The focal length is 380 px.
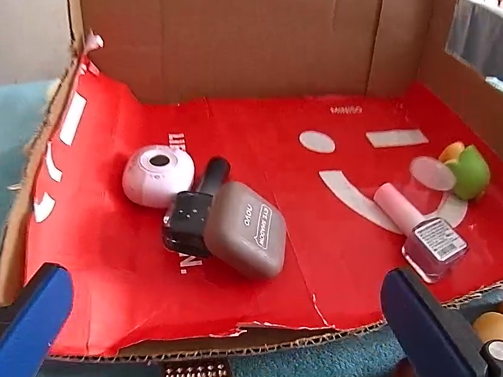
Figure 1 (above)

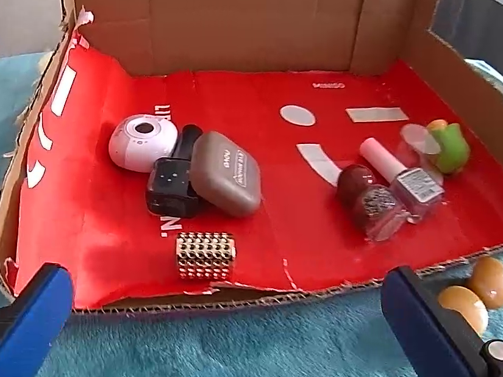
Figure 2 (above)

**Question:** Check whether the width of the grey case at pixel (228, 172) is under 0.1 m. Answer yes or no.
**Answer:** Yes

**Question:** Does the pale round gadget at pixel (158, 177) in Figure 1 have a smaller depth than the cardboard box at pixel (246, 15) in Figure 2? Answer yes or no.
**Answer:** Yes

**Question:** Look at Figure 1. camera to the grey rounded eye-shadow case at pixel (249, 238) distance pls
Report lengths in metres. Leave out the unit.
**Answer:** 0.19

